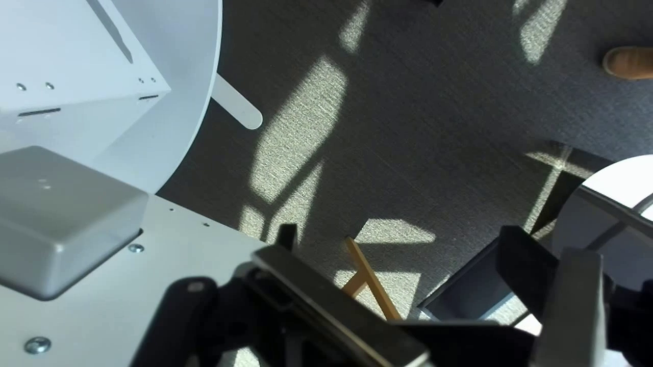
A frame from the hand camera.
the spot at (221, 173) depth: 144.7cm
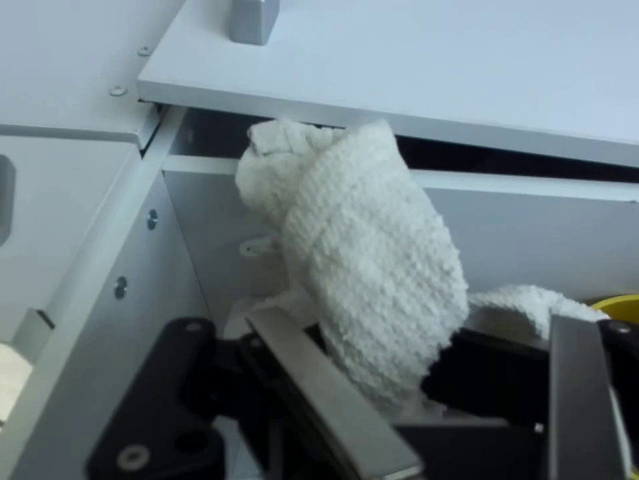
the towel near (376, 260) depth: 12.7cm
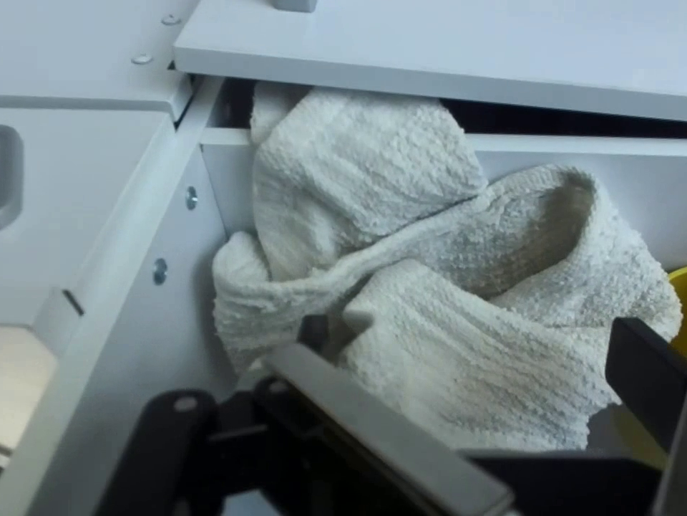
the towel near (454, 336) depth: 17.7cm
